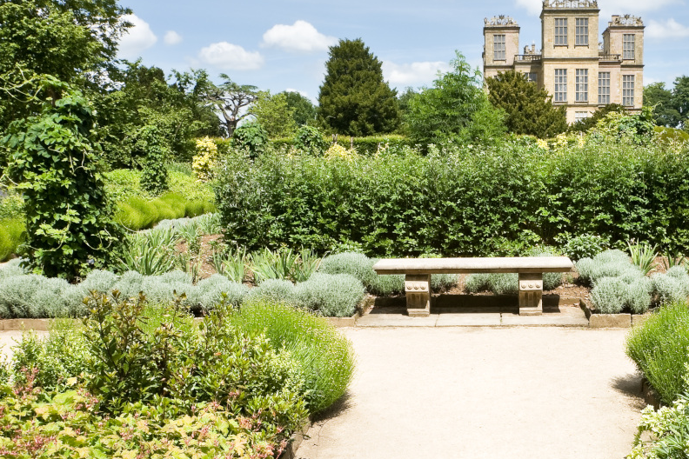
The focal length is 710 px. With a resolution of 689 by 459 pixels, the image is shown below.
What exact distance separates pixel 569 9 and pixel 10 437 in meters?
58.6

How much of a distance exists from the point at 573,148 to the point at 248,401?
8.26 m

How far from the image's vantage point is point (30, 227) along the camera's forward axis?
9.83 metres

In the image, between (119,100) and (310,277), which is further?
(119,100)

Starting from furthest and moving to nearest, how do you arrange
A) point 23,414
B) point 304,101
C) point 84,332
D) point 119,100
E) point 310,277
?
1. point 304,101
2. point 119,100
3. point 310,277
4. point 84,332
5. point 23,414

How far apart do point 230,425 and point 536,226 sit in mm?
7389

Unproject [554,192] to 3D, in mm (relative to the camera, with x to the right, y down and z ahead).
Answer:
(3255, -571, 10551)

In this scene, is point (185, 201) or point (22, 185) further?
point (185, 201)

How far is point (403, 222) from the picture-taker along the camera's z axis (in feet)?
35.0

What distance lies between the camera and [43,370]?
17.2ft

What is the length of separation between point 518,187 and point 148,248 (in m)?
5.31

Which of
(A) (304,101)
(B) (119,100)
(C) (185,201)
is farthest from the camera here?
(A) (304,101)

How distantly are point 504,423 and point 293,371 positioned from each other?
1628 mm

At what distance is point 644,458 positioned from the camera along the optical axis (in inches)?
148

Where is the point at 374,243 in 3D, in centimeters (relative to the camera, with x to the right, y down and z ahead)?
(53, 24, 1086)

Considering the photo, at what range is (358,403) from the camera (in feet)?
19.1

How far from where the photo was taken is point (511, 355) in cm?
681

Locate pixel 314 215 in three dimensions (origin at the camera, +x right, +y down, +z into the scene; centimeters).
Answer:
(-36, -18, 1110)

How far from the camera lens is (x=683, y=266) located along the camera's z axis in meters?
8.80

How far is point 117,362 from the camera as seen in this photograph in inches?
188

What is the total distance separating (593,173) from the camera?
10248mm

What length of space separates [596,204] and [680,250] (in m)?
1.47

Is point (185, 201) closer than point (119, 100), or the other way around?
point (185, 201)
